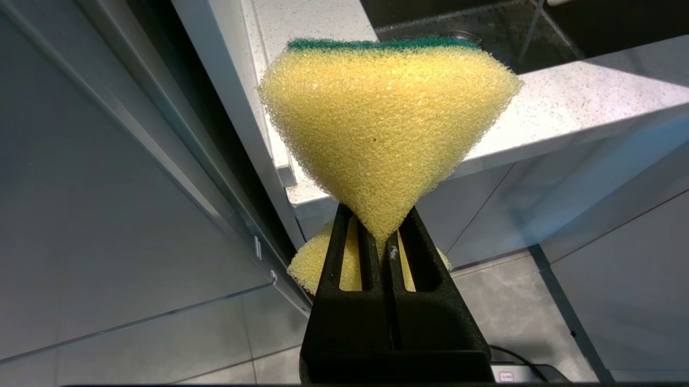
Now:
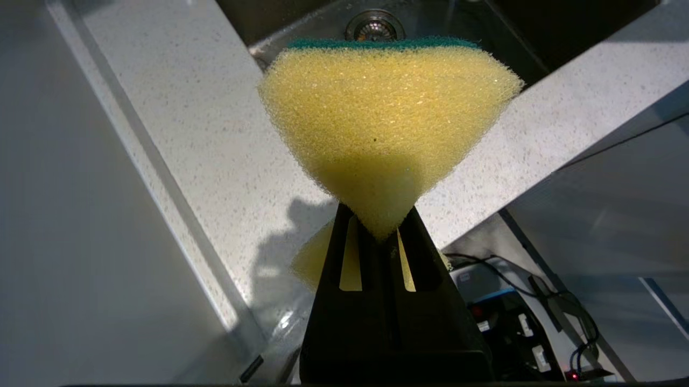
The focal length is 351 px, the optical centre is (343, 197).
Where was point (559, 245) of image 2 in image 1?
[616, 325]
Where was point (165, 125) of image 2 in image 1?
[273, 19]
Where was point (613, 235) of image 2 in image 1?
[686, 307]
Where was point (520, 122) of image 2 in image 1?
[583, 77]
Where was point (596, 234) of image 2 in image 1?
[663, 306]
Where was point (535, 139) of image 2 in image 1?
[596, 92]
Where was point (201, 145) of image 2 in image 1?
[295, 37]
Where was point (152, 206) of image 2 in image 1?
[247, 40]
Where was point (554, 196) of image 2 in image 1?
[614, 258]
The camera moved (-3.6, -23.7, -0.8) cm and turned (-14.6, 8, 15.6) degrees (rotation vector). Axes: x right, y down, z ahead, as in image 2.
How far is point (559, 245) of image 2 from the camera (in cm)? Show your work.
In image 1: (616, 325)
Lens distortion: small
Corrected for the turn = (616, 325) rotated by (14.6, -8, -15.6) degrees = (548, 163)
Disparity in y = 163 − 245 = -82 px
Pixels from centre = 163 − 197 = -34 px
Depth = (focal length × move down − pixels from centre × move ahead) / disparity = (351 × (-23.7) − (-34) × (-0.8)) / (-82) = (-8318.7 − 27.2) / (-82) = -8345.9 / (-82) = 101.8 cm
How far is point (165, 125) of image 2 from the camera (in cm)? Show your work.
In image 1: (273, 19)
Lens distortion: small
Corrected for the turn = (273, 19) rotated by (14.6, -8, -15.6) degrees = (130, -85)
Disparity in y = -85 − 125 = -210 px
Pixels from centre = -85 − 197 = -282 px
Depth = (focal length × move down − pixels from centre × move ahead) / disparity = (351 × (-23.7) − (-282) × (-0.8)) / (-210) = (-8318.7 − 225.6) / (-210) = -8544.3 / (-210) = 40.7 cm
